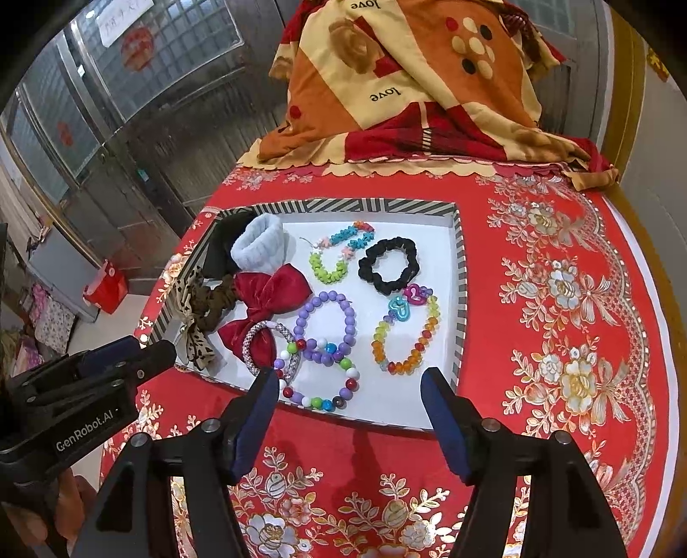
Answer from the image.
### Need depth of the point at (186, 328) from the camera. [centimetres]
27.1 centimeters.

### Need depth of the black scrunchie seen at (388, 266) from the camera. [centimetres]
27.3 centimeters.

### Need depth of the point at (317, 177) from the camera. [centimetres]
40.0 centimeters.

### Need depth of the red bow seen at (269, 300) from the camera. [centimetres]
26.0 centimeters.

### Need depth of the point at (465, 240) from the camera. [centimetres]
27.6 centimeters.

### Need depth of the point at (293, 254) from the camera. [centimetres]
31.2 centimeters.

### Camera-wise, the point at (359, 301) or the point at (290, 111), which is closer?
The point at (359, 301).

